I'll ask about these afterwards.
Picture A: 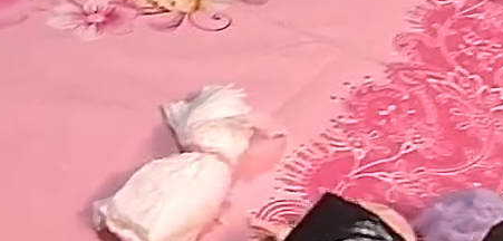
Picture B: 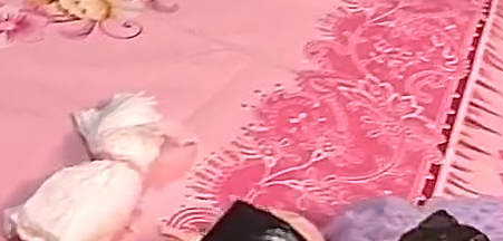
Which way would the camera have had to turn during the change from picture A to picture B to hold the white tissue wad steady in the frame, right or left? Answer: left
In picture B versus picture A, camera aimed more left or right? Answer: right
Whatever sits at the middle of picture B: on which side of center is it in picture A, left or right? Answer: right
